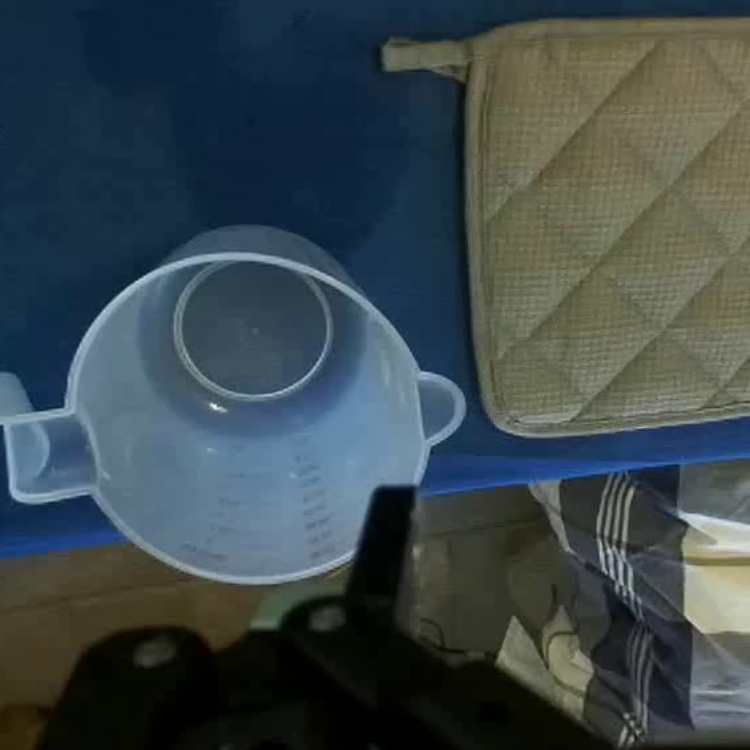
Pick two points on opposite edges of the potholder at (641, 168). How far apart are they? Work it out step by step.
Actual size ~ 21.2 cm
Edges: (625, 20), (670, 425)
Size in the image = sqrt((670 - 625)**2 + (425 - 20)**2) = 407 px
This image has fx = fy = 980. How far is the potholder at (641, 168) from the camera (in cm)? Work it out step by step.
Distance from the camera = focal length * actual size / size in the image = 980 * 21.2 / 407 = 51.0 cm
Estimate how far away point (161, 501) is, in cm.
39.5
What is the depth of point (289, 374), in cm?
49.2
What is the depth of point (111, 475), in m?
0.372
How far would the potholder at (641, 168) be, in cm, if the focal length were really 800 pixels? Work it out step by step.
Distance from the camera = focal length * actual size / size in the image = 800 * 21.2 / 407 = 41.7 cm
